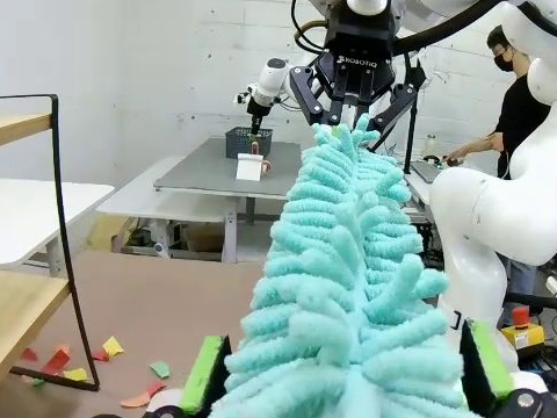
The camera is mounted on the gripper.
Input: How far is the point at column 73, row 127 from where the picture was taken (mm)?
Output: That's 2331 millimeters.
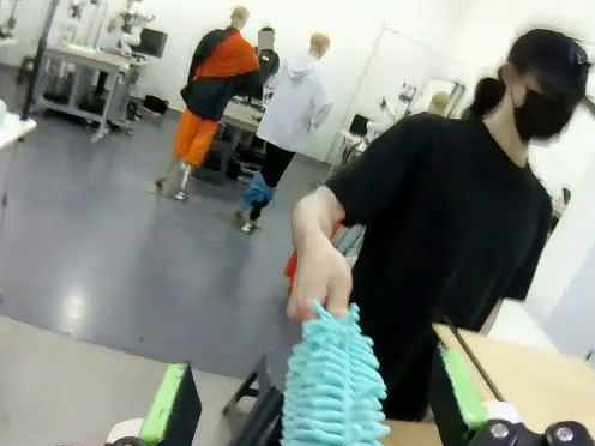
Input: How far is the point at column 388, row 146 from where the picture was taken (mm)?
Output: That's 770 millimeters.
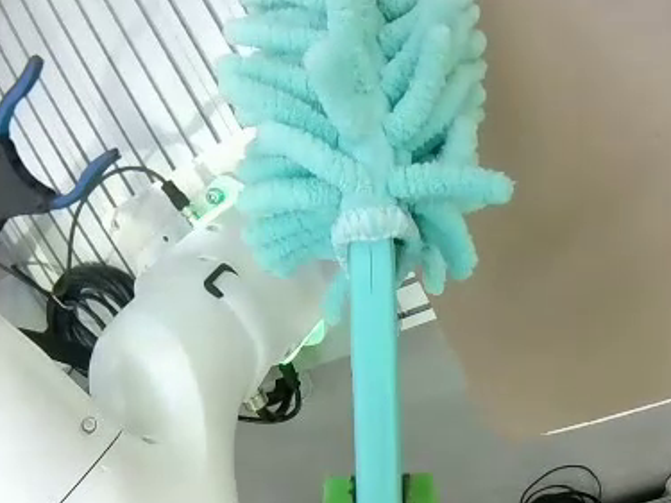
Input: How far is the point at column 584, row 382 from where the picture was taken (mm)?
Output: That's 425 millimeters.
